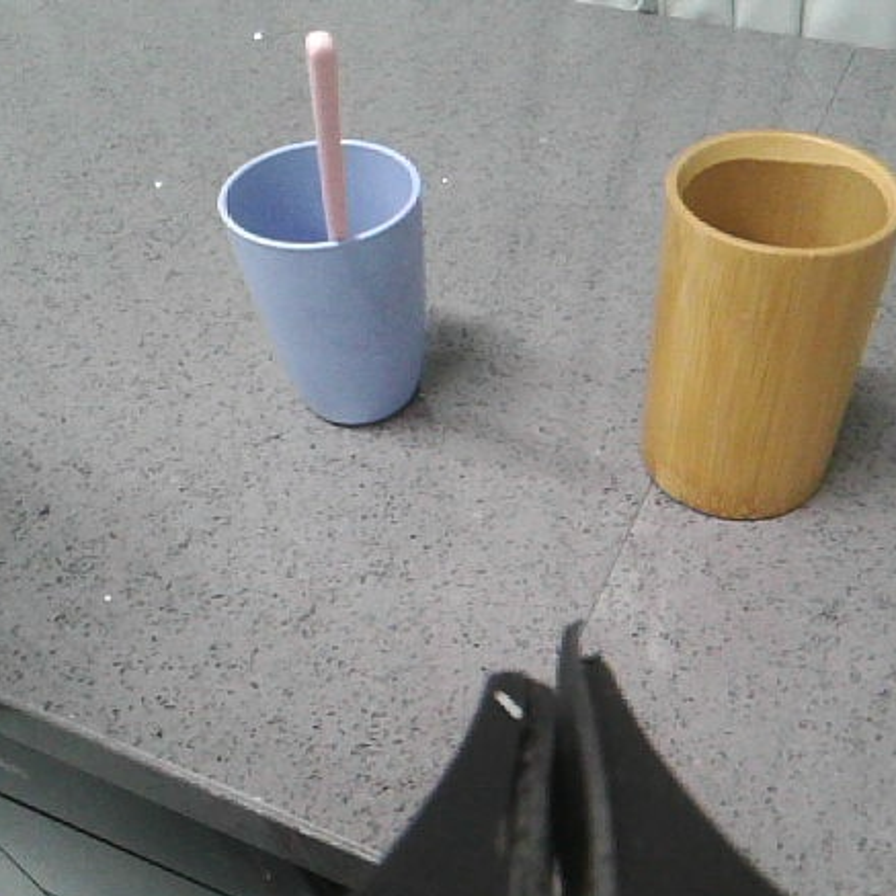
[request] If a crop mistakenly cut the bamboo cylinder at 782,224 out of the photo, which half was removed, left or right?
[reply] right
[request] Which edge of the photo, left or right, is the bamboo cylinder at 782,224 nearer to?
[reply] right
